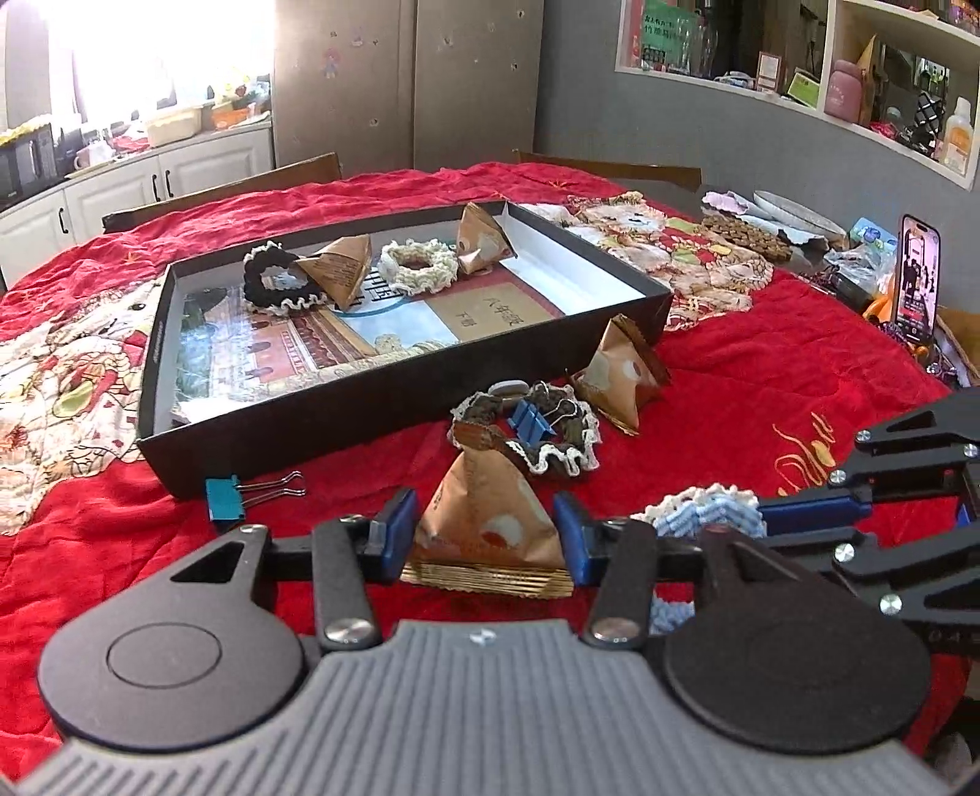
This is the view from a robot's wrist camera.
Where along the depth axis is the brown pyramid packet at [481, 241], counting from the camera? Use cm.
34.6 cm
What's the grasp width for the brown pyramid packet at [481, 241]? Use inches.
1.5 in
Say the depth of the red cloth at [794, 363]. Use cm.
30.0 cm
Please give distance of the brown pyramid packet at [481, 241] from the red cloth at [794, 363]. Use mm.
269 mm
